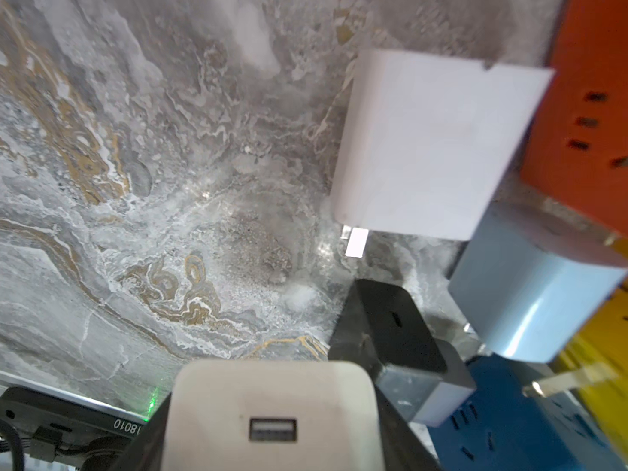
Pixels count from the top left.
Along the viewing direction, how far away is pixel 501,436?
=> 15.5 cm from the camera.
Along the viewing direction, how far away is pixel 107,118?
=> 10.3 cm from the camera.
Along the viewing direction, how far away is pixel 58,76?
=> 9.5 cm from the camera.
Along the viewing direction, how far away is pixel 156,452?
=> 6.7 cm from the camera.
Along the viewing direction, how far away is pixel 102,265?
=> 13.5 cm from the camera.
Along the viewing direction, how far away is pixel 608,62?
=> 9.3 cm from the camera.
